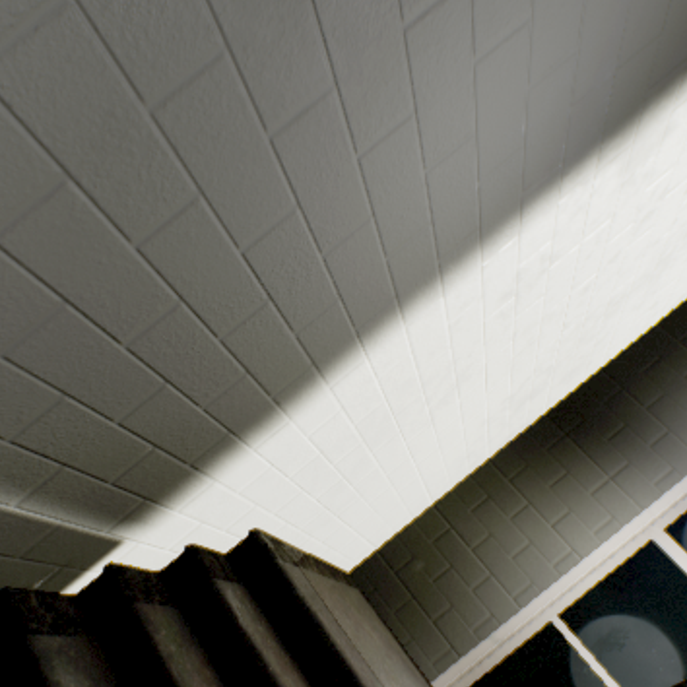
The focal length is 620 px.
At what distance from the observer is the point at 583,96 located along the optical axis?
1.88 metres

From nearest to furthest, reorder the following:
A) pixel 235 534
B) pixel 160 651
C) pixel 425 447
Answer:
pixel 160 651, pixel 235 534, pixel 425 447

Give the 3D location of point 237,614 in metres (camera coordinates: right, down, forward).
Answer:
(-0.38, 0.98, 2.11)

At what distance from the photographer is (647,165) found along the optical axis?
2488 mm

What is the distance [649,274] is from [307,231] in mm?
2649

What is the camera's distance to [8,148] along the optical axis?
97cm

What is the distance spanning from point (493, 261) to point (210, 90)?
4.40ft

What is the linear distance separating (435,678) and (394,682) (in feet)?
3.83

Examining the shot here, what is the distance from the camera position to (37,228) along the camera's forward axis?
1.08 m

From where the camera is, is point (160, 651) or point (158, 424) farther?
point (160, 651)

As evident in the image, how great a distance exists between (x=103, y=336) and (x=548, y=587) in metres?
3.44

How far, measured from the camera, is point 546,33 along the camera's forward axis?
5.24 ft

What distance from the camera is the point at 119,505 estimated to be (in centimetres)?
180

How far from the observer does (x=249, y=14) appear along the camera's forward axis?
109cm

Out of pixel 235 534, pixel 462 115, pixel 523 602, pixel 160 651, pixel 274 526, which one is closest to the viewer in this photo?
pixel 462 115

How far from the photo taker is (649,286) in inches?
145

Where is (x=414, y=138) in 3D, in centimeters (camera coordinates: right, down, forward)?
(16, -46, 154)

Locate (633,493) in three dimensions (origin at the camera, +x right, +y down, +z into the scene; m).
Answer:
(1.87, 0.99, 3.96)

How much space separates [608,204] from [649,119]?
0.35 metres

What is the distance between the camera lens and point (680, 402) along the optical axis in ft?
13.7

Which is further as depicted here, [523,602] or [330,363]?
[523,602]

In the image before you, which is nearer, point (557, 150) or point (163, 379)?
point (163, 379)

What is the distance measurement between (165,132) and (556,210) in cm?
155
